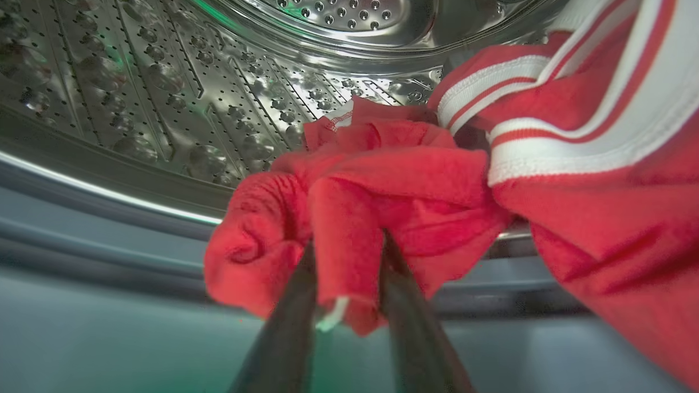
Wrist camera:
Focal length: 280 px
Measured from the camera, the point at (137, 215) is 124 mm away.
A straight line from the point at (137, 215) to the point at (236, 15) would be 301 mm long.
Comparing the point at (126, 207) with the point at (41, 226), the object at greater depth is the point at (126, 207).
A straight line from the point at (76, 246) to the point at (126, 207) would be 23 mm long.
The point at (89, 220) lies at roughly 114 mm from the camera.
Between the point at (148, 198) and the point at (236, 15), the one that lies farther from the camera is the point at (236, 15).
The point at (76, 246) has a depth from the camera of 106 mm.
